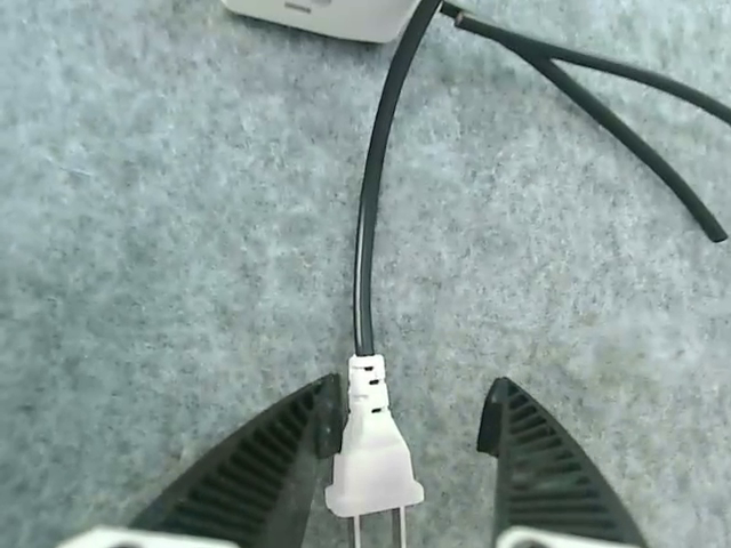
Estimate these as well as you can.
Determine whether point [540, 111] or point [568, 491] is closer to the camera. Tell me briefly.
Point [568, 491].

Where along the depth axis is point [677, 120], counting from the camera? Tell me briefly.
Roughly 6.1 inches.

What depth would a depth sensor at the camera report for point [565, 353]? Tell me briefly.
The depth is 5.9 inches.

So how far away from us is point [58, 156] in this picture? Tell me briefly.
It's about 4.4 inches away.

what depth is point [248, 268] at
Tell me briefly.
About 4.9 inches.

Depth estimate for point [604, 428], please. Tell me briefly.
About 6.2 inches from the camera.

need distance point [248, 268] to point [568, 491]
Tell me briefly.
Approximately 3.2 inches.

